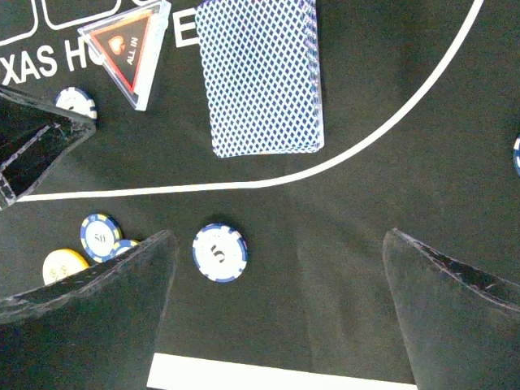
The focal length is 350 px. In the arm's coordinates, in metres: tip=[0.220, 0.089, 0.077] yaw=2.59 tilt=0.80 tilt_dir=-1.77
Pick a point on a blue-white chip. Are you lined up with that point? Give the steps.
Blue-white chip: at (220, 253)
Spot straight below the gripper: (319, 207)
Offset right in the picture ≈ -0.066 m
Offset up in the picture ≈ -0.034 m
Picture right, in the arm's axes = (cos(yaw), sin(yaw)) = (cos(2.59), sin(2.59)) = (-0.852, 0.524)
Picture up, in the arm's axes = (-sin(yaw), cos(yaw)) = (-0.524, -0.852)
Move = offset right × picture right + offset up × picture up = -0.066 × (-0.852, 0.524) + (-0.034) × (-0.524, -0.852) = (0.074, -0.006) m
Target = tip + move = (0.220, 0.089) + (0.074, -0.006) = (0.294, 0.083) m
Distance to move = √(0.074² + (-0.006)²) = 0.074 m
Lined up (within 0.02 m)? 0.074 ≥ 0.02, so no
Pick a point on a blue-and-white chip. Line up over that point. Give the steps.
Blue-and-white chip: at (101, 231)
Spot straight below the gripper: (319, 207)
Offset right in the picture ≈ -0.171 m
Offset up in the picture ≈ -0.027 m
Picture right, in the arm's axes = (cos(yaw), sin(yaw)) = (cos(2.59), sin(2.59)) = (-0.852, 0.524)
Picture up, in the arm's axes = (-sin(yaw), cos(yaw)) = (-0.524, -0.852)
Move = offset right × picture right + offset up × picture up = -0.171 × (-0.852, 0.524) + (-0.027) × (-0.524, -0.852) = (0.160, -0.067) m
Target = tip + move = (0.220, 0.089) + (0.160, -0.067) = (0.380, 0.022) m
Distance to move = √(0.160² + (-0.067)²) = 0.173 m
Lined up before moving (within 0.02 m)? 0.173 ≥ 0.02, so no
